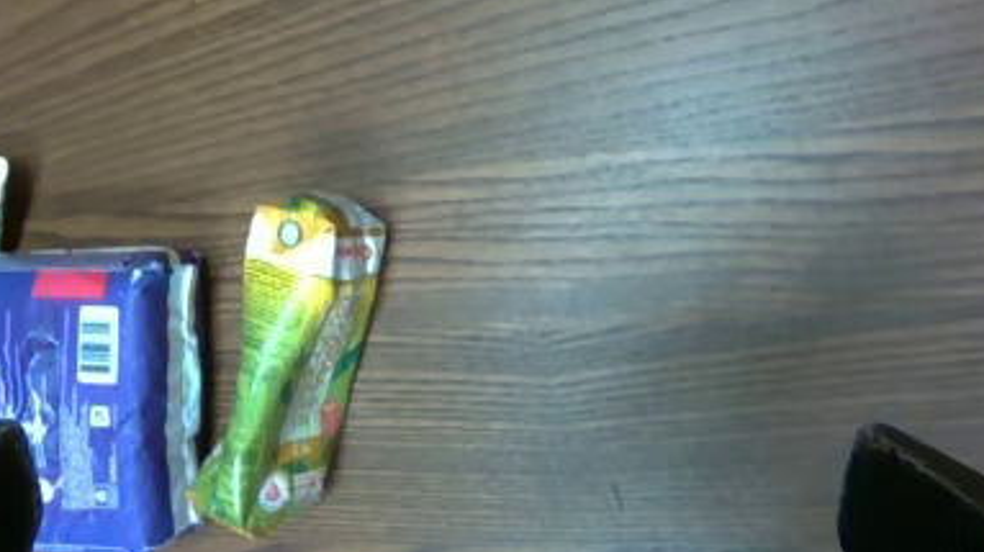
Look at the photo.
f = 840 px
**Sweeping your eyes right to left across the picture, which one do you see second, the purple packet at pixel (62,329) or the green packet at pixel (314,255)?**
The purple packet.

**To get the purple packet at pixel (62,329) sliding toward the green packet at pixel (314,255), which side of it do I hit, right or left, camera view?**
Left.

